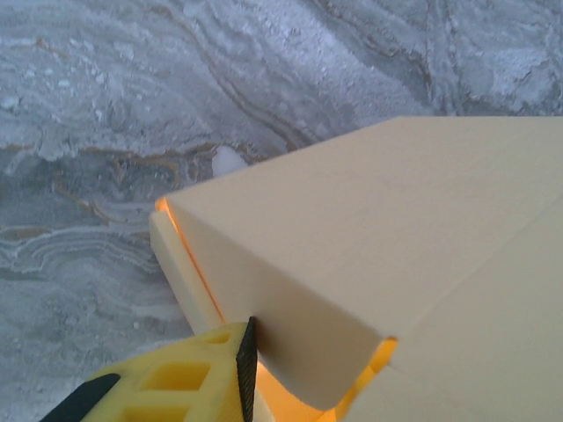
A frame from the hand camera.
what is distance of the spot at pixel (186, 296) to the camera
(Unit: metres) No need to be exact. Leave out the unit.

0.12

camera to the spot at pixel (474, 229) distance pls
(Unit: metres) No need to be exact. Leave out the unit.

0.07

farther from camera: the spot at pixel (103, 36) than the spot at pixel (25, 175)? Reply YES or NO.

YES.

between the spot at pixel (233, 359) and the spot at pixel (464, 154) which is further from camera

spot at pixel (464, 154)

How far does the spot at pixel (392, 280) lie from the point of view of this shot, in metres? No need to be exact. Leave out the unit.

0.06

